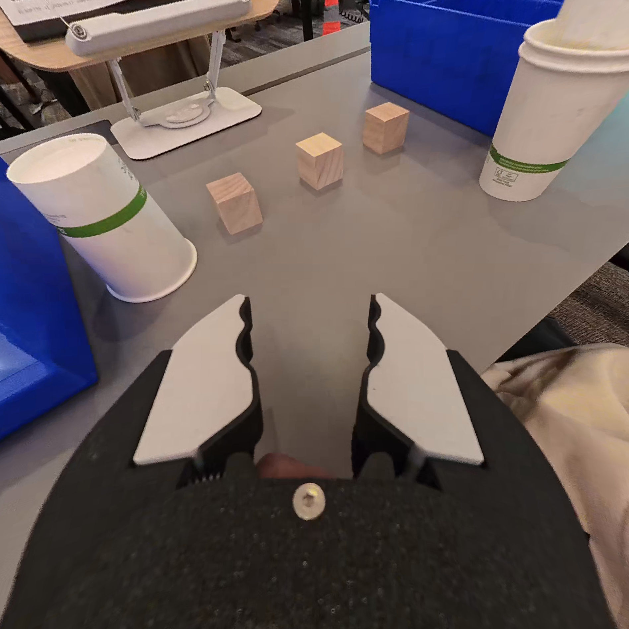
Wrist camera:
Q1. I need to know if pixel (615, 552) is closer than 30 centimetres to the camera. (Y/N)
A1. Y.

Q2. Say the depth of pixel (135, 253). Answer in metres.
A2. It's 0.214 metres away.

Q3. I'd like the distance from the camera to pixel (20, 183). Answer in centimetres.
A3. 16.3 centimetres from the camera.

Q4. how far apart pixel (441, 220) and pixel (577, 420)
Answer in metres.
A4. About 0.203 metres, straight-line.

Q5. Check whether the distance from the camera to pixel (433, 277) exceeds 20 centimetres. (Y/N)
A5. Y.

